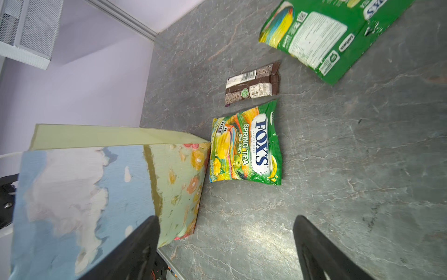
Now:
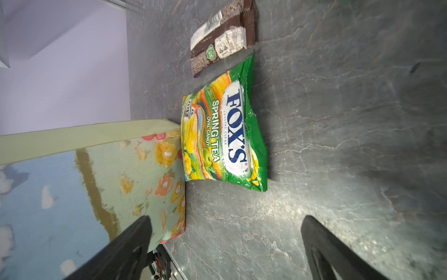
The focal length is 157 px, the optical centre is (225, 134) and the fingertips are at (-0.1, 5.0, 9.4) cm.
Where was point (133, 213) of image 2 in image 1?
[171, 202]
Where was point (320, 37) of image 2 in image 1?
[316, 98]
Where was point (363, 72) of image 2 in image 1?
[338, 119]
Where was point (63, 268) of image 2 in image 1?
[126, 231]
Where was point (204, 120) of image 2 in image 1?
[237, 135]
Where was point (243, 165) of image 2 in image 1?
[265, 167]
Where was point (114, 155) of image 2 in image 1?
[166, 153]
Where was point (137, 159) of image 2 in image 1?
[180, 159]
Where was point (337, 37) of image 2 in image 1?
[325, 100]
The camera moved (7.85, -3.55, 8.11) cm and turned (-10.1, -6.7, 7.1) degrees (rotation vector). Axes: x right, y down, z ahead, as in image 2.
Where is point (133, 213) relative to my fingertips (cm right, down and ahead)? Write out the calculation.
Same point in image 1: (171, 202)
Lens distortion: small
With the camera's turn undone = (171, 202) rotated by (10.1, 6.7, -7.1) degrees = (200, 174)
Parallax in x = 200 − 133 = 67 px
Pixels from centre = 200 − 225 = -25 px
Depth = (focal length × move right − pixels from centre × move ahead) ÷ parallax = (157 × 7.85 − (-25) × 8.11) ÷ 67 = (1232.45 − (-202.75)) ÷ 67 = 1435.2 ÷ 67 = 21.4 cm
Right of the camera ≈ -12.7 cm
Down from the camera ≈ 10.0 cm
Offset = (right, down, depth) − fingertips = (-12.7, 10.0, 21.4) − (-0.1, 5.0, 9.4) = (-12.6, 5.0, 12.0) cm
Between the fingers? no
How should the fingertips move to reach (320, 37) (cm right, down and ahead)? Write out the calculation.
Same point in image 1: (316, 98)
Lens distortion: small
With the camera's turn undone = (316, 98) rotated by (10.1, 6.7, -7.1) degrees = (342, 49)
Parallax in x = 342 − 320 = 22 px
Pixels from centre = 342 − 225 = 117 px
Depth = (focal length × move right − pixels from centre × move ahead) ÷ parallax = (157 × 7.85 − 117 × 8.11) ÷ 22 = (1232.45 − 948.87) ÷ 22 = 283.58 ÷ 22 = 12.9 cm
Right of the camera ≈ 7.8 cm
Down from the camera ≈ -7.5 cm
Offset = (right, down, depth) − fingertips = (7.8, -7.5, 12.9) − (-0.1, 5.0, 9.4) = (7.9, -12.5, 3.5) cm
Between the fingers? no
